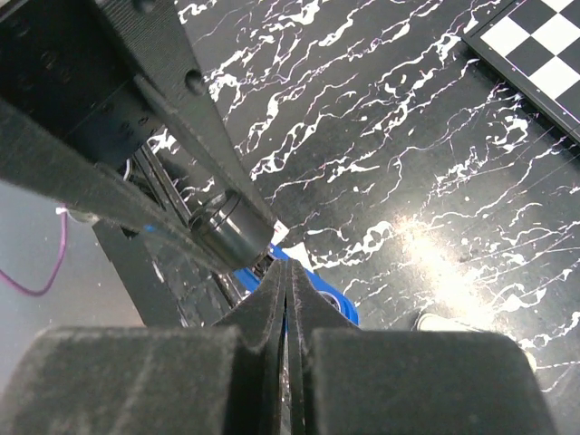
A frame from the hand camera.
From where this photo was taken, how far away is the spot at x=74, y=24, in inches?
Maybe 4.2 inches.
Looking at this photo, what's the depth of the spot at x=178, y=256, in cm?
Depth: 48.4 centimeters.
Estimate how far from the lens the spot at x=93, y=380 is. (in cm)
About 3.1 centimeters from the camera.
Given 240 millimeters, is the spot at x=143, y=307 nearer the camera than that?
No
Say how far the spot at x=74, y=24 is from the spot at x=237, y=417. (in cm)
Around 12.0 centimeters, point to point.
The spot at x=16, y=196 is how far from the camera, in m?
Maybe 0.569 meters.
